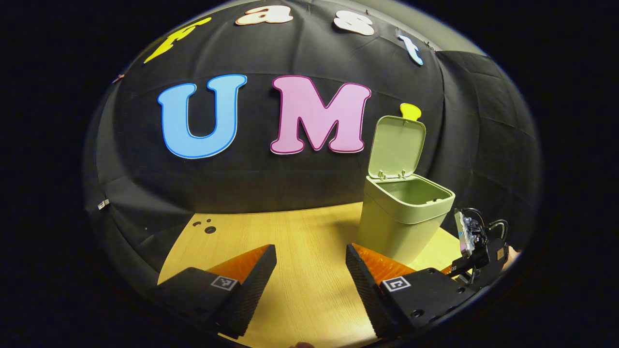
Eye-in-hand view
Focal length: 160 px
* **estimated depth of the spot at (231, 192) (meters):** 0.544
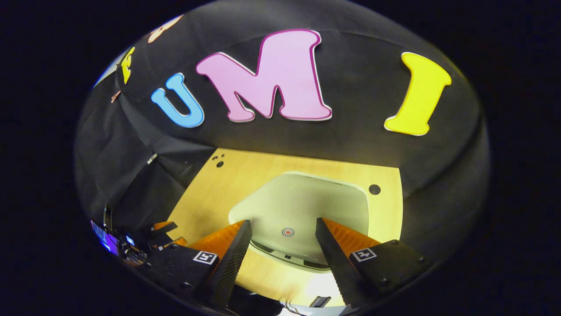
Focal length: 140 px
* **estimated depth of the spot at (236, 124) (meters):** 0.513
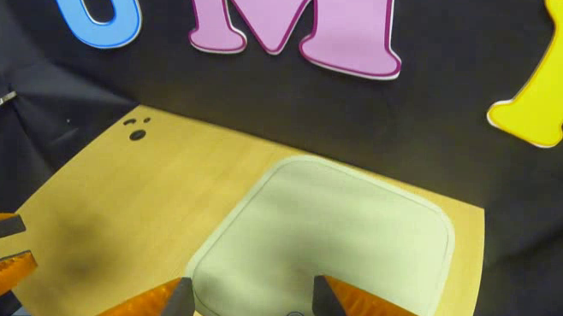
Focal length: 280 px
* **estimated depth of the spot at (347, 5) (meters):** 0.294
